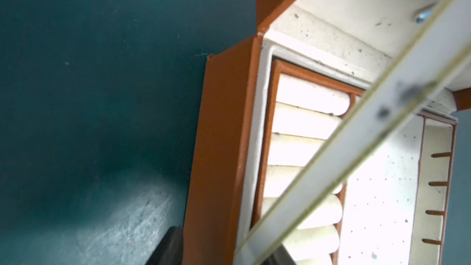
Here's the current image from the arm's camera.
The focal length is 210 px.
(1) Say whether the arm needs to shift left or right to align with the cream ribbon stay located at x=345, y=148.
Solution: right
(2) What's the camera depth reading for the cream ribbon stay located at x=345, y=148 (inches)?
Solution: 2.1 inches
